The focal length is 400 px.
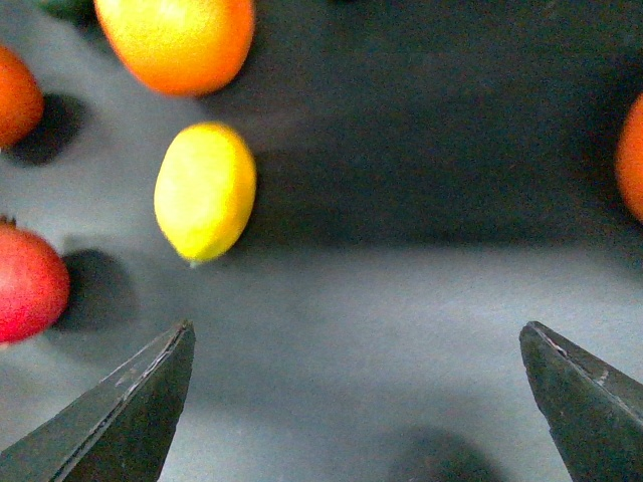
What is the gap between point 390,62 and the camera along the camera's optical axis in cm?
25.3

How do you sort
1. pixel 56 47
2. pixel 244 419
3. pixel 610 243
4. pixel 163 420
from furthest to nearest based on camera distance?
1. pixel 56 47
2. pixel 244 419
3. pixel 610 243
4. pixel 163 420

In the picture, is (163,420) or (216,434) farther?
(216,434)

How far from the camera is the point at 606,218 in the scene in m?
0.195

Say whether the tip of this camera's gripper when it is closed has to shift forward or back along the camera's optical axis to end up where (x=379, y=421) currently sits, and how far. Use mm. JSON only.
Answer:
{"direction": "forward", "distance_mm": 103}

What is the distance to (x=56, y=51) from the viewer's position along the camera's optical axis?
35.4 cm

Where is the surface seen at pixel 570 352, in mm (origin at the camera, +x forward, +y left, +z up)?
(84, -53, -23)

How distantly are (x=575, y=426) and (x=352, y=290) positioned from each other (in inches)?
5.82

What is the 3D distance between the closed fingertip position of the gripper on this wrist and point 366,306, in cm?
12.2

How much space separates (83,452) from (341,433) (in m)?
0.168

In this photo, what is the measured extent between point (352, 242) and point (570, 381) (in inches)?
6.12

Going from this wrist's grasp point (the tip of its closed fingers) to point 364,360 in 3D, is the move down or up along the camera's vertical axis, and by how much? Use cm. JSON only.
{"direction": "down", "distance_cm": 3.9}

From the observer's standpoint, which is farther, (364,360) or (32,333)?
(32,333)

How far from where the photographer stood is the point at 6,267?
0.765 feet

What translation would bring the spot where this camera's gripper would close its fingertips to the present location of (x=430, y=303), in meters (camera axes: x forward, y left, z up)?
(0.110, -0.049, -0.008)

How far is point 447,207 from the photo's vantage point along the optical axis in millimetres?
220

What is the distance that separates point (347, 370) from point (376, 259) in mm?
62

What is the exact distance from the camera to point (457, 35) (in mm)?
244

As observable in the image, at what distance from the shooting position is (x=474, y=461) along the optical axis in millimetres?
184

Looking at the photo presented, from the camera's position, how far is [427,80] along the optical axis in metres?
0.242

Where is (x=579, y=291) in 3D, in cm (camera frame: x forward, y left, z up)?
(19.1, -12.4, -2.2)

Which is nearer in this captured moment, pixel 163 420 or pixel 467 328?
pixel 163 420

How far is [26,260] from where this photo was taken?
0.244 metres

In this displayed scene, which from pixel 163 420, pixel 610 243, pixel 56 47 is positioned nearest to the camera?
pixel 163 420

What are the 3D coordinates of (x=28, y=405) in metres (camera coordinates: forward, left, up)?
(0.274, 0.203, -0.110)

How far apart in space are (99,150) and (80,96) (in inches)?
2.35

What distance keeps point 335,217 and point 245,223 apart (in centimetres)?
5.2
